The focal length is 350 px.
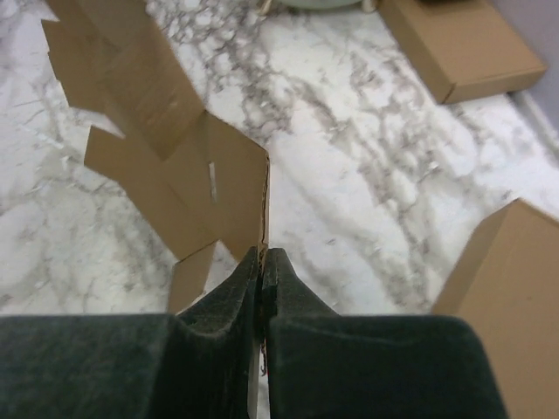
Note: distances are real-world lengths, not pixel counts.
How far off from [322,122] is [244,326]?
358mm

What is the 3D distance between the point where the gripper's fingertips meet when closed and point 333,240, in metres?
0.19

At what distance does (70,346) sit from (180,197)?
229 mm

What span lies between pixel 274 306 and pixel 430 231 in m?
0.30

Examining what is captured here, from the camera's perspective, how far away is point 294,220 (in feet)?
1.12

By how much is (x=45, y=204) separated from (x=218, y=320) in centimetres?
34.1

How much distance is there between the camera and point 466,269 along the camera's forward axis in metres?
0.30

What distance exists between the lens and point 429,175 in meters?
0.37

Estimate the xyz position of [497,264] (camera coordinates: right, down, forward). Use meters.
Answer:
(0.176, 0.043, 0.277)

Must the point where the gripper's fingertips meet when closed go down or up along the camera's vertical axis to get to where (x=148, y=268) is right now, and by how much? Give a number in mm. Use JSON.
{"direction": "down", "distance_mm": 34}

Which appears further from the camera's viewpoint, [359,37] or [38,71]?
[359,37]

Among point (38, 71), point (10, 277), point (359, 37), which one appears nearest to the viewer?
point (10, 277)

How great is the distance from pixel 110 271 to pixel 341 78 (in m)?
0.34

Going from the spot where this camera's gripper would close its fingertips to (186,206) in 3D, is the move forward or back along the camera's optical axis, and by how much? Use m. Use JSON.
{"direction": "forward", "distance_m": 0.104}

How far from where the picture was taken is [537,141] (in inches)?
15.91

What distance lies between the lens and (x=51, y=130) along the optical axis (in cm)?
37.3

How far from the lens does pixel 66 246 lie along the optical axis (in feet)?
1.04

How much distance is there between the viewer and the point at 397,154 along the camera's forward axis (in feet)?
1.26

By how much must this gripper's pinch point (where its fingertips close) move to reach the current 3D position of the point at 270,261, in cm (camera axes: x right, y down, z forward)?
(0.3, 0.0, -2.7)

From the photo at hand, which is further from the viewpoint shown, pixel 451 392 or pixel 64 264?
pixel 64 264

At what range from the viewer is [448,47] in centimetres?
42.1

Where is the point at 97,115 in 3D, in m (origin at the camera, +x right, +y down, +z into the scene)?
(-0.207, -0.108, 0.385)

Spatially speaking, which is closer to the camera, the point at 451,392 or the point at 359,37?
the point at 451,392

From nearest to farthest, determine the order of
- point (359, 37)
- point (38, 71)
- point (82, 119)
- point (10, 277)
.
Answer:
point (10, 277) < point (82, 119) < point (38, 71) < point (359, 37)

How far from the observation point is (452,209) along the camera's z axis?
0.35 m

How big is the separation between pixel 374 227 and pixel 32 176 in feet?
1.15

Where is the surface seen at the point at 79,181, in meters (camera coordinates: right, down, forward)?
(-0.205, -0.031, 0.347)
